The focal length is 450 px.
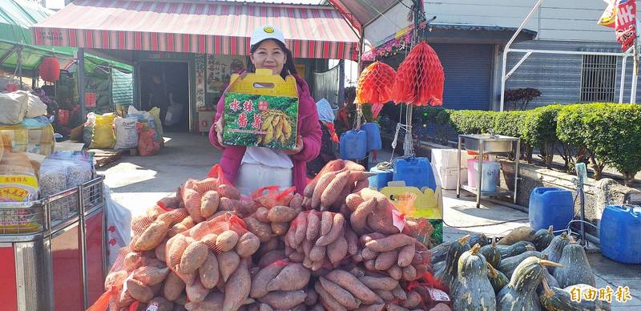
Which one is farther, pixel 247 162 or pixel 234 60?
pixel 234 60

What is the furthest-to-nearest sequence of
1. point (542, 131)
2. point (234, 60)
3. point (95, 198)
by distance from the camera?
1. point (234, 60)
2. point (542, 131)
3. point (95, 198)

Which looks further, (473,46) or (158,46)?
(473,46)

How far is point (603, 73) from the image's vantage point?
13617 mm

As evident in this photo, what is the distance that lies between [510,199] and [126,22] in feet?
27.4

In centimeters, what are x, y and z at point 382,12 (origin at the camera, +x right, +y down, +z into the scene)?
(147, -338, 1074)

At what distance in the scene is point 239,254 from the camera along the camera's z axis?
175 cm

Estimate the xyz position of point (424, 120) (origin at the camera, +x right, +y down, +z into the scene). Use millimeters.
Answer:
(2553, -857, 11180)

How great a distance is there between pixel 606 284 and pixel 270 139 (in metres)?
3.46

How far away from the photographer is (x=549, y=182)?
629 centimetres

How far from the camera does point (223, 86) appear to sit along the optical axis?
51.4 ft

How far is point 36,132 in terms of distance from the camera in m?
2.66

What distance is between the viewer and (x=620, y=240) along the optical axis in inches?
173

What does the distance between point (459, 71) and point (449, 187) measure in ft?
19.9

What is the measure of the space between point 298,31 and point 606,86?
9.82 metres

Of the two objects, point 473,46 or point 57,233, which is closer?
point 57,233

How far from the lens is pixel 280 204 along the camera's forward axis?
204 centimetres

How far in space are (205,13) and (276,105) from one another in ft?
31.5

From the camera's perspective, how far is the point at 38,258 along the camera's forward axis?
2.25m

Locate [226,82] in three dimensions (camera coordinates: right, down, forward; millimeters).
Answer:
(-3206, -2470, 15477)

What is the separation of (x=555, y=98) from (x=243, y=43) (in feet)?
31.0

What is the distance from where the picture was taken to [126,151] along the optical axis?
36.2ft

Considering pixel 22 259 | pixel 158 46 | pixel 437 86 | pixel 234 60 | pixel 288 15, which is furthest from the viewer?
pixel 234 60
